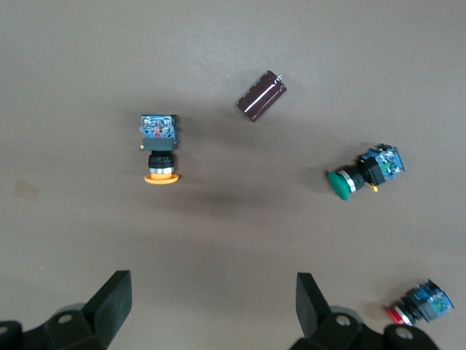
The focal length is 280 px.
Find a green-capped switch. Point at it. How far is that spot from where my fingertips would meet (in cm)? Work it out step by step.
Where the fingertips would meet: at (216, 278), depth ≈ 16.4 cm
Green-capped switch: at (360, 173), depth ≈ 32.9 cm
Forward = object depth − fingertip depth = 32.9 − 16.4 = 16.5 cm
Right of the fingertips ≈ 15.8 cm
Down from the fingertips ≈ -6.3 cm
Straight-line distance = √(forward² + right² + down²) = √(16.5² + 15.8² + (-6.3)²) = 23.7 cm
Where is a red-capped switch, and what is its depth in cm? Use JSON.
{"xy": [415, 307], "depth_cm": 39.1}
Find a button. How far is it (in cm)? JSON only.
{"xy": [159, 149], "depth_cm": 31.1}
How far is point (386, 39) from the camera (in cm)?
30.6
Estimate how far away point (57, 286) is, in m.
0.402
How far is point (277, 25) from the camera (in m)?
0.302
